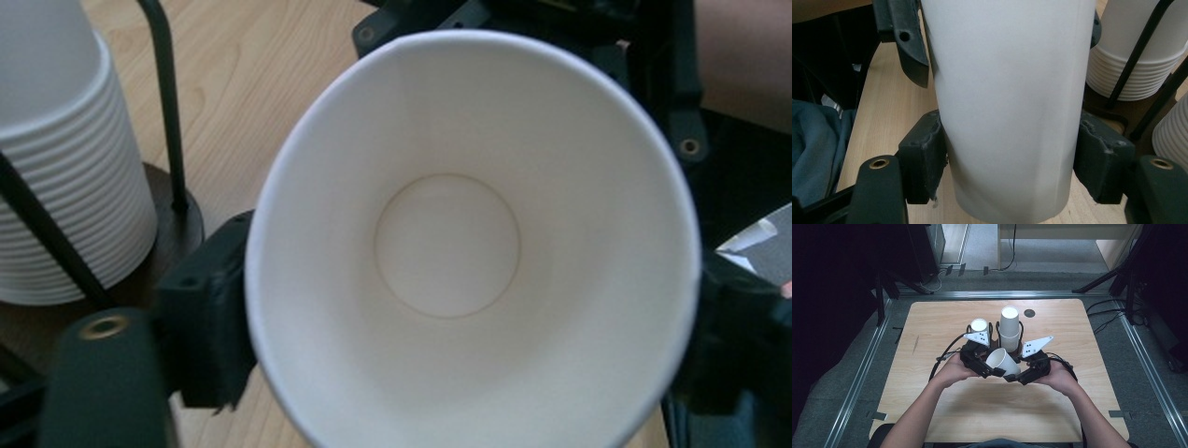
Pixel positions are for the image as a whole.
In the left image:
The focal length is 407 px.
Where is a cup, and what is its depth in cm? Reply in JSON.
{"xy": [458, 245], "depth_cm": 12.1}
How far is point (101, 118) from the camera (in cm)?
13.5
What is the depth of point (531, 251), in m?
0.106
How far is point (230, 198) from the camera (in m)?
0.244
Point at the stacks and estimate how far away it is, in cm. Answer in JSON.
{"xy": [66, 187], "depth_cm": 13.5}
